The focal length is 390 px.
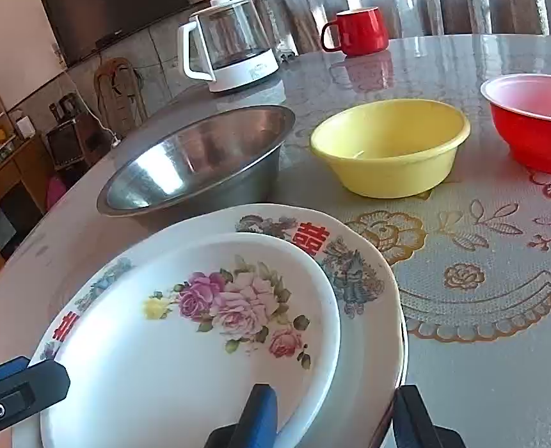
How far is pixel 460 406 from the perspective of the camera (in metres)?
0.132

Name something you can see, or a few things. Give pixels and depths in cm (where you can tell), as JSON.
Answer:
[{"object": "white-based glass kettle", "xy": [230, 45]}, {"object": "steel bowl", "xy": [201, 162], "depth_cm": 35.6}, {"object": "red mug", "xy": [359, 29], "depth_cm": 63.2}, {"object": "larger white plate", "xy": [361, 291], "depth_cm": 14.5}, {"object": "small white rose plate", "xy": [187, 356], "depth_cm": 17.1}, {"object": "yellow bowl", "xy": [390, 146], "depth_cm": 30.9}]

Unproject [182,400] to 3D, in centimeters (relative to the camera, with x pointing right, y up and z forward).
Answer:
(-4.2, -7.3, 15.3)

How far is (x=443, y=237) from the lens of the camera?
0.712 ft

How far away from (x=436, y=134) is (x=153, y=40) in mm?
2166

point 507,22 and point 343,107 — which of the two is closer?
point 343,107

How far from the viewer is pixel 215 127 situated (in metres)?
0.352

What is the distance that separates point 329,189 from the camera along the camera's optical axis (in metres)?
0.299

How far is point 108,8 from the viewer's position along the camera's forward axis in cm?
189.6

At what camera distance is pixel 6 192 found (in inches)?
92.29

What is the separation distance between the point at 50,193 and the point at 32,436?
2821mm

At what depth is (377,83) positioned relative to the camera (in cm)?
49.8

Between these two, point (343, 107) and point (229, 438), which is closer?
point (229, 438)

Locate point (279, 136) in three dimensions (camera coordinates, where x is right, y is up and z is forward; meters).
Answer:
(0.002, 0.061, 0.272)

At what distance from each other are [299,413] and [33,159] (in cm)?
307.4

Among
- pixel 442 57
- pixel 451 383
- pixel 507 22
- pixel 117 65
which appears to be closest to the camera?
pixel 451 383

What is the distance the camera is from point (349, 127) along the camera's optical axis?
307 millimetres

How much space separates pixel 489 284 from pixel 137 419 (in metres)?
0.182
